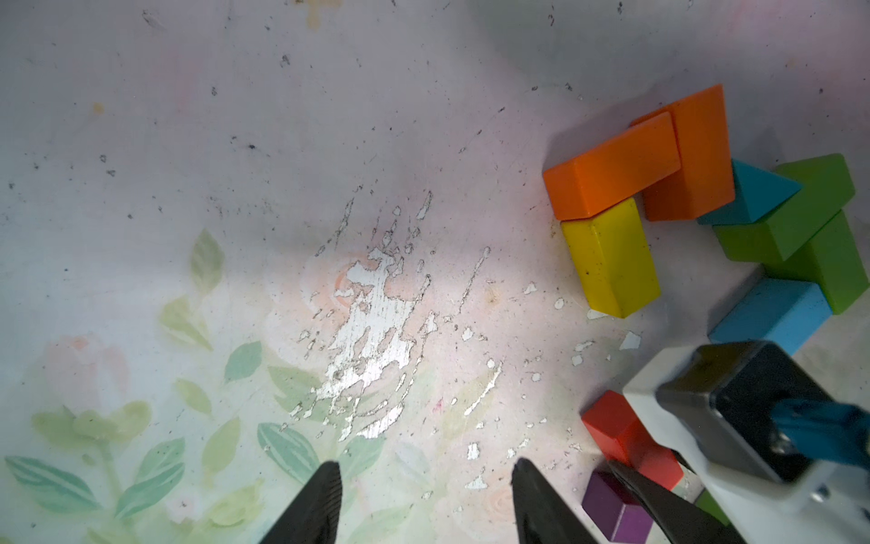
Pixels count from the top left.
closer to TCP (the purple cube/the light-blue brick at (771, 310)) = The purple cube.
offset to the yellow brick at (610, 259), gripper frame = Right 0.101 m, up 0.025 m, forward 0.093 m.
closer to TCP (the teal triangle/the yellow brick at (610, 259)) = The yellow brick.
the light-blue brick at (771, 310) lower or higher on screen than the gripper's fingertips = Higher.
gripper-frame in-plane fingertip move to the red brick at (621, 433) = Right 0.121 m, down 0.074 m.
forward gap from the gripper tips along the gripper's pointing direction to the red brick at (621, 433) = 0.068 m.
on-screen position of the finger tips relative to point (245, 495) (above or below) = Above.
